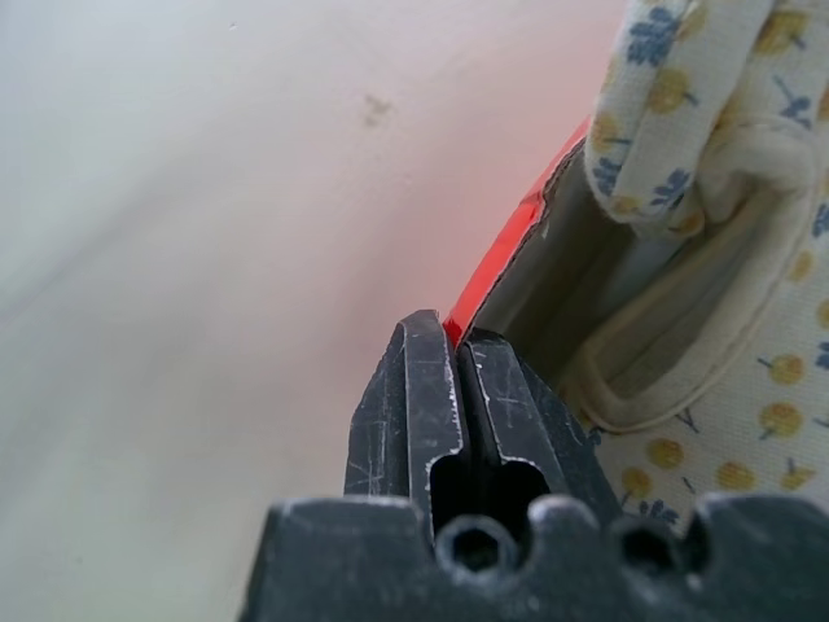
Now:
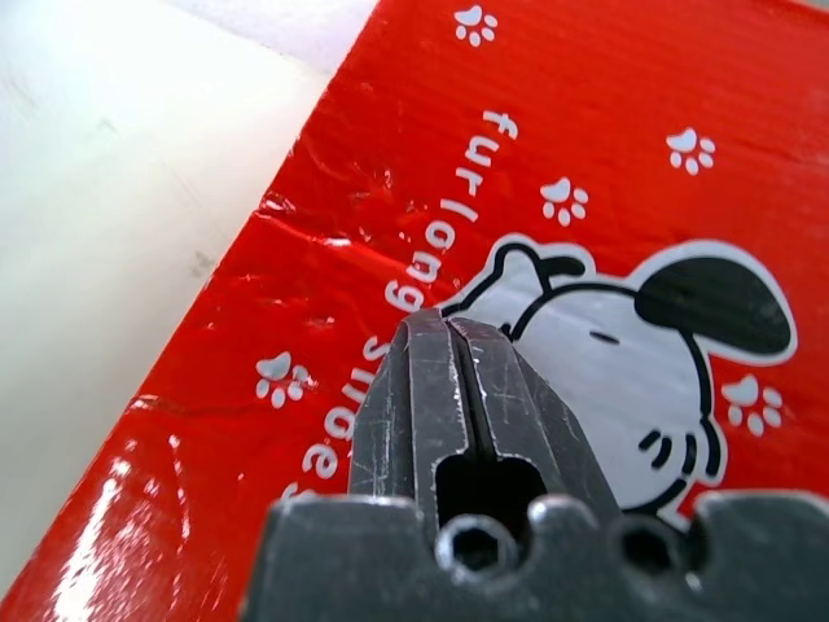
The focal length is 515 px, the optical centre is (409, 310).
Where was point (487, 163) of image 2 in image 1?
out of view
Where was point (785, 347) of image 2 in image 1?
out of view
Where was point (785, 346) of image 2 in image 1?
out of view
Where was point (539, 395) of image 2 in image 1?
on the gripper
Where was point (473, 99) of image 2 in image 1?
out of view
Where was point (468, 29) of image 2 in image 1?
out of view
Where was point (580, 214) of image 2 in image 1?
out of view
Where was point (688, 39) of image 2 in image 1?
out of view
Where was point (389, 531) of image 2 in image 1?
on the gripper
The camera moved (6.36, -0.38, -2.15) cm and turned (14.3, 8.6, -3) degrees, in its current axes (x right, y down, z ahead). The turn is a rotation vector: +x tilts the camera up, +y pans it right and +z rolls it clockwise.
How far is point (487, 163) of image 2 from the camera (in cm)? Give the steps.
In image 1: out of view, so can't triangulate
Depth ≈ 11.8 cm
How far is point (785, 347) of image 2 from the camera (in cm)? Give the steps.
In image 1: out of view, so can't triangulate
Depth ≈ 10.6 cm
